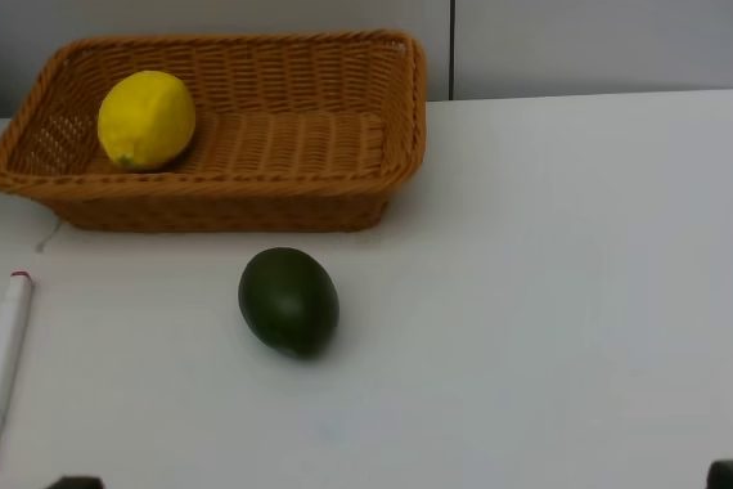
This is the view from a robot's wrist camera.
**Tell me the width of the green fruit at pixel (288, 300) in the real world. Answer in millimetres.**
Roughly 67 mm.

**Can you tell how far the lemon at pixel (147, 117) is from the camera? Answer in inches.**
Depth: 23.5 in.

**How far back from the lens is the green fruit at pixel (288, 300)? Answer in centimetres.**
Estimated at 45.8 cm.

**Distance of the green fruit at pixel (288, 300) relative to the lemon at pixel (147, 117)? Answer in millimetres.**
It's about 232 mm.

